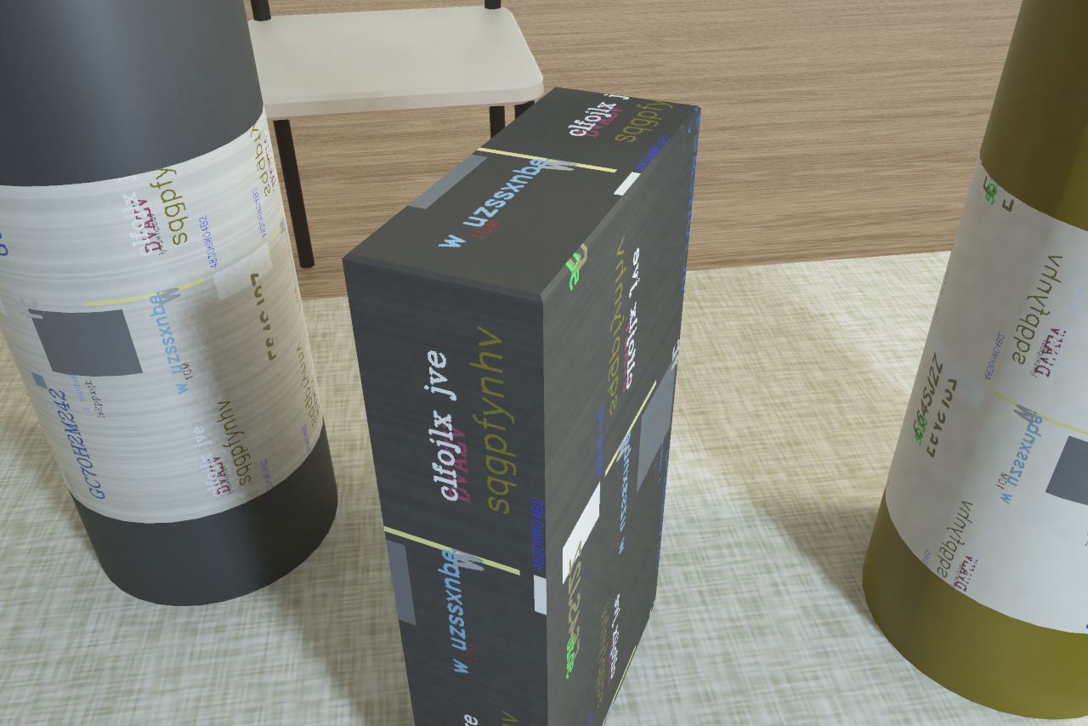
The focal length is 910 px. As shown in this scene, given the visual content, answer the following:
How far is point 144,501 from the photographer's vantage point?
11.15 inches

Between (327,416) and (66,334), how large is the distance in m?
0.156

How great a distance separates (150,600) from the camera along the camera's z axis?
0.313 m

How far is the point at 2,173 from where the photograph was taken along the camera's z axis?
22.1 cm

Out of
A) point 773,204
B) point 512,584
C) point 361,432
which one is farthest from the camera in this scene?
point 773,204

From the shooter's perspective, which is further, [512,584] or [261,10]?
[261,10]

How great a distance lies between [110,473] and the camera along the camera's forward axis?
27.7 centimetres

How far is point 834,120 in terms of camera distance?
7.738 ft

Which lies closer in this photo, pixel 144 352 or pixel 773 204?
pixel 144 352

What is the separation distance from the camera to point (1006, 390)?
22.7 centimetres

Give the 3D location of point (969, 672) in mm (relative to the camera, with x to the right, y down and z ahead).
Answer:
(128, 93, 274)

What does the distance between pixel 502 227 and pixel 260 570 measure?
202mm

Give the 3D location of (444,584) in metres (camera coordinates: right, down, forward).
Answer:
(-0.021, 0.047, 0.192)

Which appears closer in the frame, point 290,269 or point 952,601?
point 952,601

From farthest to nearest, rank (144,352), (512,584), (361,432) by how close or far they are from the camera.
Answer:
1. (361,432)
2. (144,352)
3. (512,584)

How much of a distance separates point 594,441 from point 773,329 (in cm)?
28.2

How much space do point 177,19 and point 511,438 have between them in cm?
13.9

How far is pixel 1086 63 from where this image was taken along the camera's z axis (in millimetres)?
187

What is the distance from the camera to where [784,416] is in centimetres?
39.3

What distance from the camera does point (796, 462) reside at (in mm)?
369

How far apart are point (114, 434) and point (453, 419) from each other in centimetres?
15.2

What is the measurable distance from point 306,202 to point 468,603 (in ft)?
6.252

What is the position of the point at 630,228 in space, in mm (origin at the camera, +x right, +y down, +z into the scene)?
(17, -26, 177)
